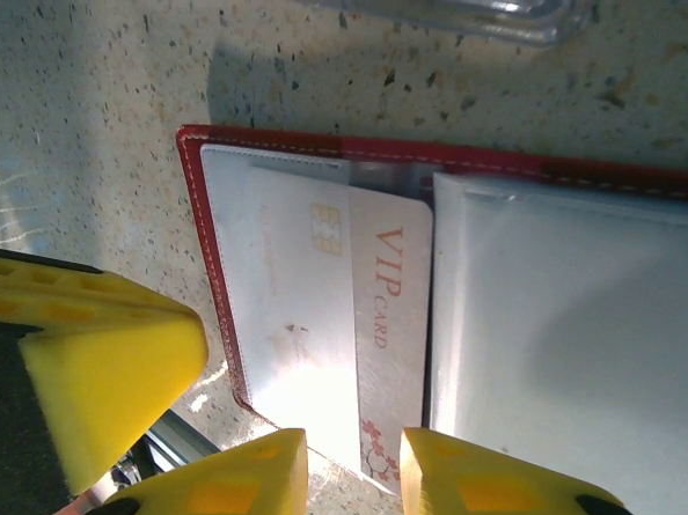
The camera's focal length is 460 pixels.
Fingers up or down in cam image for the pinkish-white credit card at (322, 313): up
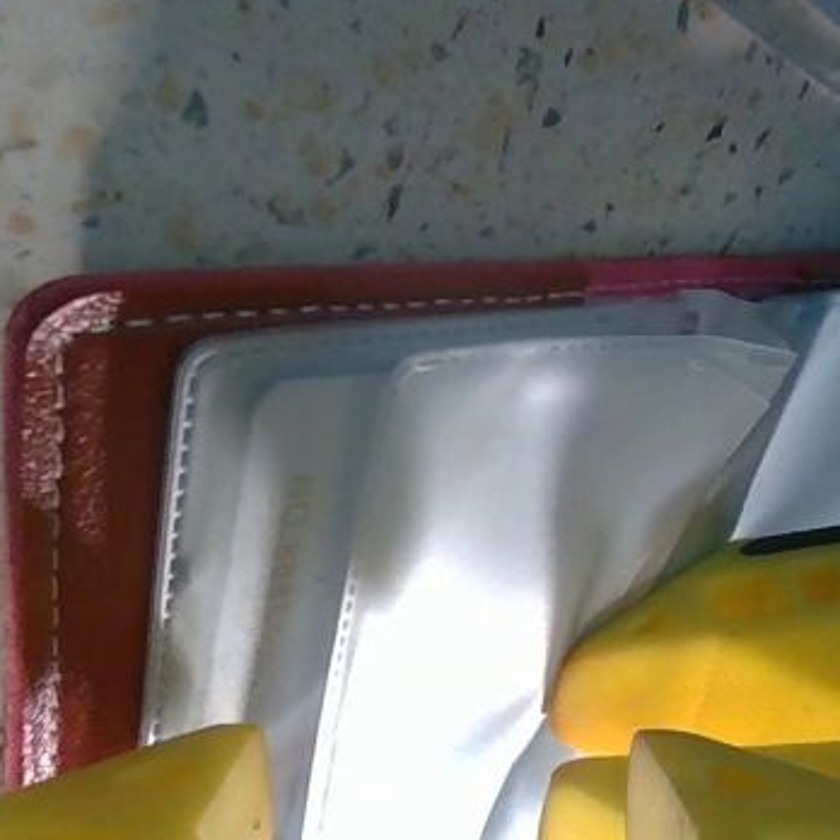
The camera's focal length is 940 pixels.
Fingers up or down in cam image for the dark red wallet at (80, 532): up
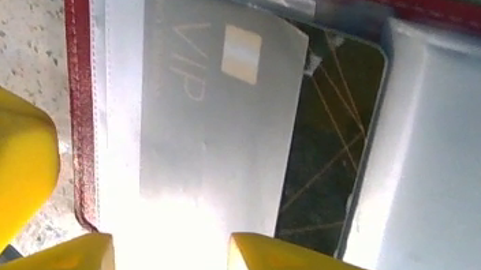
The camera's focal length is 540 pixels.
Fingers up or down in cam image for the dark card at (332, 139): up
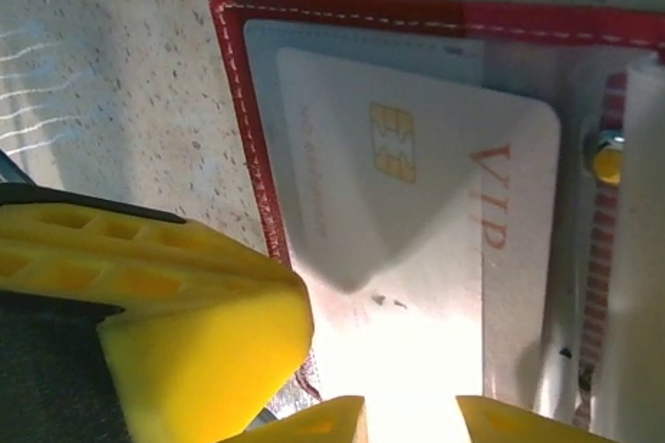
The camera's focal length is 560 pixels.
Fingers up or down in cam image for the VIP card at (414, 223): up
